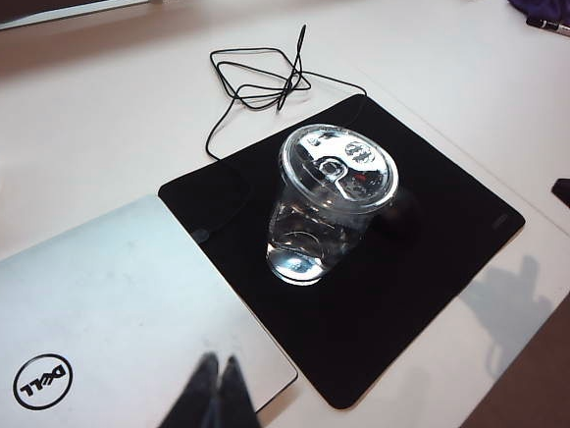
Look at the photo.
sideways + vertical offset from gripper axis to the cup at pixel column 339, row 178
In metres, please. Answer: Right: 0.065 m, down: 0.077 m
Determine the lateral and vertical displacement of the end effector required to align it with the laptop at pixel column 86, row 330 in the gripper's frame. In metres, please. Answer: Left: 0.138 m, down: 0.195 m
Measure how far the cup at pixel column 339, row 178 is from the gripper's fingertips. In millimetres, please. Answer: Around 263 mm
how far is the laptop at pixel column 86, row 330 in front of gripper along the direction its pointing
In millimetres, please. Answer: Around 200 mm
